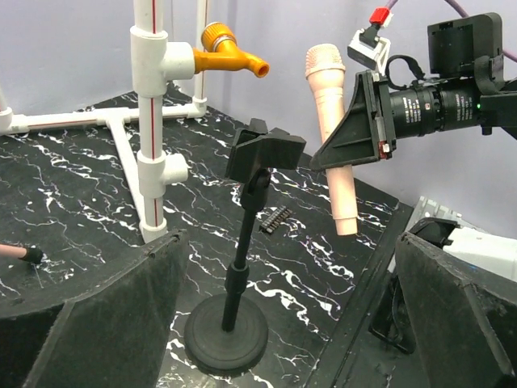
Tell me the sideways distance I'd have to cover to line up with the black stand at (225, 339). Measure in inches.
left 3
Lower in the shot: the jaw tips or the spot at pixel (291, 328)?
the spot at pixel (291, 328)
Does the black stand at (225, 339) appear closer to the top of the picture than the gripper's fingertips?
no
